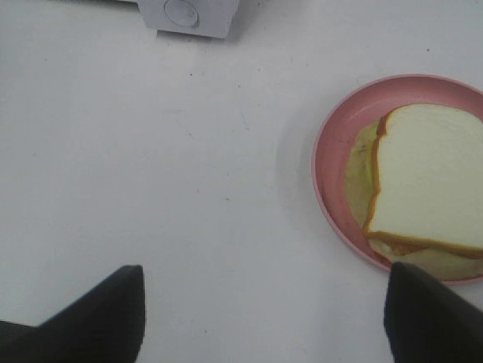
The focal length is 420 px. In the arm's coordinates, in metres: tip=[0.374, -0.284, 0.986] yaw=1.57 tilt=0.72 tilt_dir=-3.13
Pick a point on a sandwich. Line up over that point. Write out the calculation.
Sandwich: pixel (434, 181)
Where the gripper would land: (259, 326)
Offset right in the picture ≈ 0.145 m
Offset up in the picture ≈ 0.114 m
Picture right, in the arm's axes = (cos(yaw), sin(yaw)) = (cos(1.57), sin(1.57)) = (0.001, 1.000)
Picture up, in the arm's axes = (-sin(yaw), cos(yaw)) = (-1.000, 0.001)
Move = offset right * picture right + offset up * picture up = 0.145 * (0.001, 1.000) + 0.114 * (-1.000, 0.001) = (-0.114, 0.145) m
Target = tip + move = (0.374, -0.284) + (-0.114, 0.145) = (0.260, -0.139) m
Distance to move = sqrt((-0.114)^2 + 0.145^2) = 0.184 m
Lined up before the move (within 0.02 m)? 0.184 >= 0.02, so no
